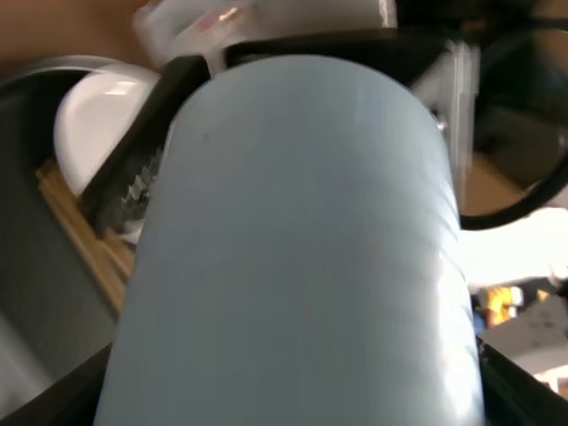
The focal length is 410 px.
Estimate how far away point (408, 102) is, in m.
0.09
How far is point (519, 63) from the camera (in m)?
0.19
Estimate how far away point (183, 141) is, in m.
0.09
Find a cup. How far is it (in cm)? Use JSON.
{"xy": [298, 250], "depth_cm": 6.4}
